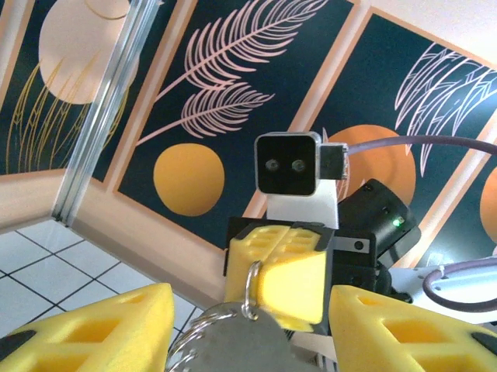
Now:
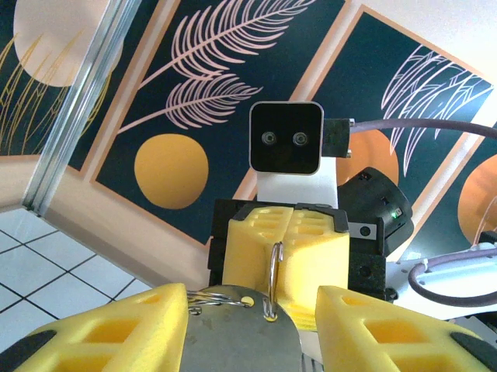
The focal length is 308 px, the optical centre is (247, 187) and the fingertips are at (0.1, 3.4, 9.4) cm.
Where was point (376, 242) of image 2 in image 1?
[368, 255]
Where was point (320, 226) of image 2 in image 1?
[305, 245]
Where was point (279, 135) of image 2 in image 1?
[280, 162]
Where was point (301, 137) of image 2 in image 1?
[299, 164]
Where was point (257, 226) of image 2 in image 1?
[252, 245]
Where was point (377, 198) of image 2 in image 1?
[379, 208]
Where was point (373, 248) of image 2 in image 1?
[366, 260]
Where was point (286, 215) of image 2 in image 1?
[280, 234]
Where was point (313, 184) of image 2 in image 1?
[313, 202]
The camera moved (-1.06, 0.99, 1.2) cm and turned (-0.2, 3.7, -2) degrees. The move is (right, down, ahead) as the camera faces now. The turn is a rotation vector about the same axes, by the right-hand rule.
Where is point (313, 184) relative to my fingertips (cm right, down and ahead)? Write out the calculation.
In image 1: (313, 202)
Lens distortion: small
Without the rotation = (313, 202) rotated by (0.2, -3.7, 2) degrees = (292, 203)
Disparity in x = 292 - 313 = -21 px
Pixels from centre = 292 - 247 = 45 px
Depth = (focal length * move right - pixels from centre * move ahead) / disparity = (308 * (-1.06) - 45 * 1.2) / (-21) = (-326.48 - 54) / (-21) = -380.48 / (-21) = 18.1 cm
Right of the camera = (x - centre x) * depth / focal length = (313 - 247) * 18.1 / 308 = 3.9 cm
Down from the camera = (y - centre y) * depth / focal length = (184 - 187) * 18.1 / 308 = -0.2 cm
From the fingertips = (right, down, depth) - fingertips = (3.9, -0.2, 18.1) - (0.1, 3.4, 9.4) = (3.8, -3.6, 8.7) cm
Between the fingers? no
